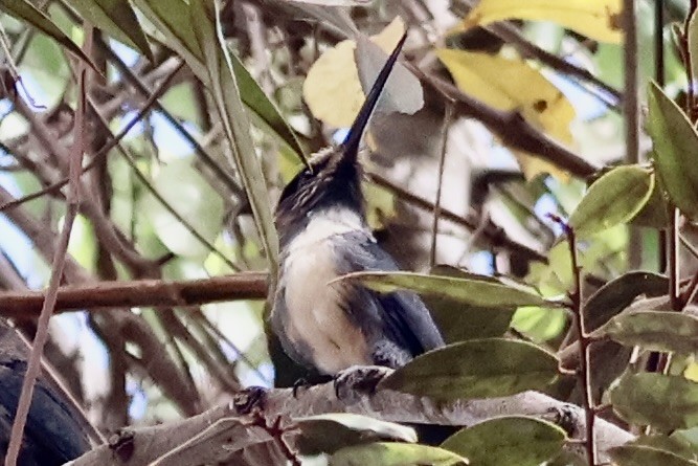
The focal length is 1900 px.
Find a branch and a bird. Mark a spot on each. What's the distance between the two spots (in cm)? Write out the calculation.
Branch: at (511, 127), depth ≈ 72.7 cm
Bird: at (339, 251), depth ≈ 70.2 cm
Difference across the image ≈ 8.1 cm
Depth difference = 72.7 − 70.2 = 2.5 cm
Total distance = √(difference across the image² + depth difference²) = √(8.1² + 2.5²) = 8.5 cm
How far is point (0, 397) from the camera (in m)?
0.747
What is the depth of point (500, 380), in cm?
44.0
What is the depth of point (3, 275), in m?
0.779
